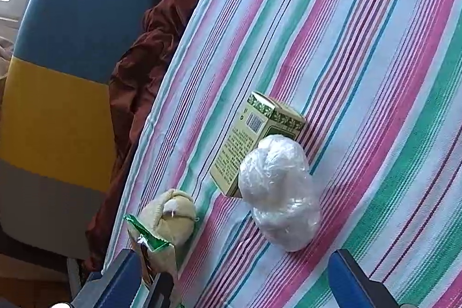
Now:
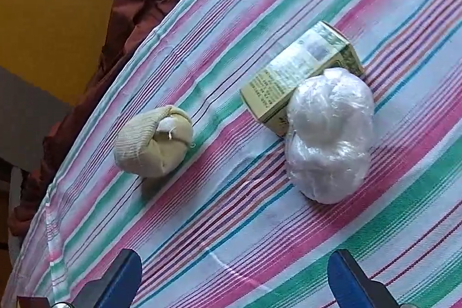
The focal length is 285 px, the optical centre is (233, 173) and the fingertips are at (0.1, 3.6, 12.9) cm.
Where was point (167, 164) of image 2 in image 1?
[177, 238]
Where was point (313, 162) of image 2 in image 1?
[266, 224]
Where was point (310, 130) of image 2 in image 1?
[256, 200]
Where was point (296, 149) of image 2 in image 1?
[254, 215]
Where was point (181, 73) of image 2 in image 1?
[176, 156]
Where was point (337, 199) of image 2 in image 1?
[301, 245]
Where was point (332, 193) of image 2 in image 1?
[293, 243]
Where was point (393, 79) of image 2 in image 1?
[331, 118]
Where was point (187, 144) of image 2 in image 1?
[192, 219]
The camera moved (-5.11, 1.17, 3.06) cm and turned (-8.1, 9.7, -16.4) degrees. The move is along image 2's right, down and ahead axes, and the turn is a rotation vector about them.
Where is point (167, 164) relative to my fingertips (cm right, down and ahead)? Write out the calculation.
Match in image 1: (177, 238)
Lens distortion: small
Without the rotation = (177, 238) rotated by (8.1, -9.7, 16.4) degrees = (116, 173)
Parallax in x = 116 − 167 = -51 px
Pixels from centre = 116 − 233 = -117 px
Depth = (focal length × move right − pixels from centre × move ahead) / parallax = (285 × (-5.11) − (-117) × 3.06) / (-51) = (-1456.35 − (-358.02)) / (-51) = -1098.33 / (-51) = 21.5 cm
Right of the camera = (x − centre x) × depth / focal length = (167 − 233) × 21.5 / 285 = -5.0 cm
Down from the camera = (y − centre y) × depth / focal length = (164 − 173) × 21.5 / 285 = -0.7 cm
From the fingertips = (right, down, depth) − fingertips = (-5.0, -0.7, 21.5) − (0.1, 3.6, 12.9) = (-5.1, -4.3, 8.6) cm
Would the fingertips close on that exact spot? no
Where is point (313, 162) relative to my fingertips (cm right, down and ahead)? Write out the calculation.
Match in image 1: (266, 224)
Lens distortion: small
Without the rotation = (266, 224) rotated by (8.1, -9.7, 16.4) degrees = (208, 184)
Parallax in x = 208 − 313 = -105 px
Pixels from centre = 208 − 233 = -25 px
Depth = (focal length × move right − pixels from centre × move ahead) / parallax = (285 × (-5.11) − (-25) × 3.06) / (-105) = (-1456.35 − (-76.5)) / (-105) = -1379.85 / (-105) = 13.1 cm
Right of the camera = (x − centre x) × depth / focal length = (313 − 233) × 13.1 / 285 = 3.7 cm
Down from the camera = (y − centre y) × depth / focal length = (162 − 173) × 13.1 / 285 = -0.5 cm
From the fingertips = (right, down, depth) − fingertips = (3.7, -0.5, 13.1) − (0.1, 3.6, 12.9) = (3.6, -4.1, 0.2) cm
Would the fingertips close on that exact spot? no
